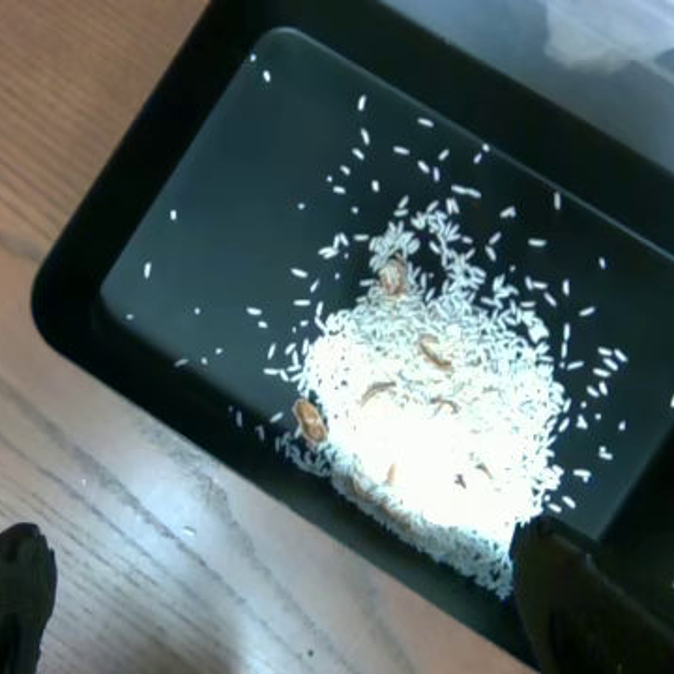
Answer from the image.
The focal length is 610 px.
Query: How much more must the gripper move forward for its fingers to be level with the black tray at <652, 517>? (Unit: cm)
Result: 12cm
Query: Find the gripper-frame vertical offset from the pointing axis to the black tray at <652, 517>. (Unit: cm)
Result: Down: 11cm
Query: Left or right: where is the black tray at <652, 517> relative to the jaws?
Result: Right
